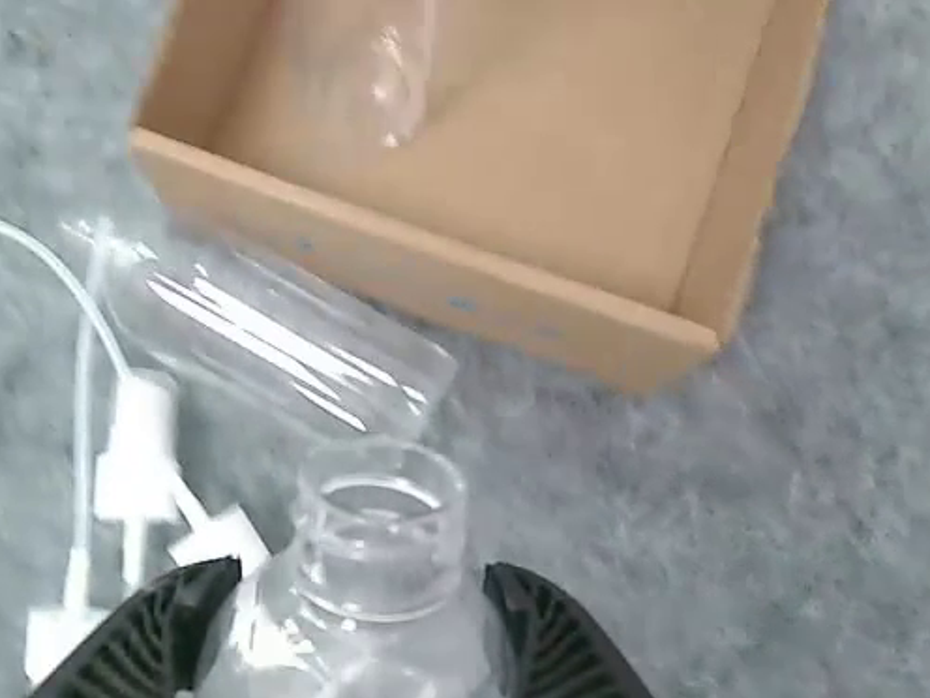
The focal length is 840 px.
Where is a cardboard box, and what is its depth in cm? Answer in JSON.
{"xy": [570, 211], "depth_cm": 27.7}
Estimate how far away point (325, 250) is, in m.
0.24
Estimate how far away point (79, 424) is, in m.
0.26
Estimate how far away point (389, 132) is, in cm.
28.2
